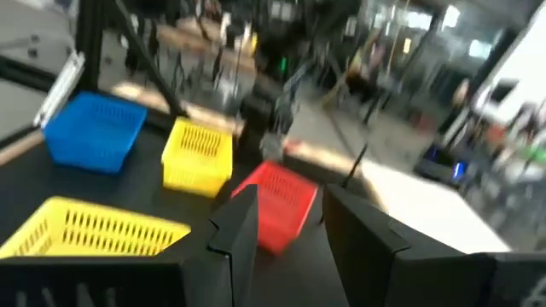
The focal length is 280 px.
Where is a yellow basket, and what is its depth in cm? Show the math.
Pixel: (72, 227)
Endpoints: (20, 227), (183, 225)
Apparent size = √((183 - 20)² + (227 - 225)²) = 163 px
Real size ≈ 18.4 cm
Distance = focal length × real size / apparent size = 280 × 18.4 / 163 = 31.6 cm
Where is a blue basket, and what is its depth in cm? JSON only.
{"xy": [91, 132], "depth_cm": 50.3}
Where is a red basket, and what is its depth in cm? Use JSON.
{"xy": [287, 192], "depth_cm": 53.1}
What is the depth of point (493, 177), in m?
2.86
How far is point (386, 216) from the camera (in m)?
0.08
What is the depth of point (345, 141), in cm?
340.4
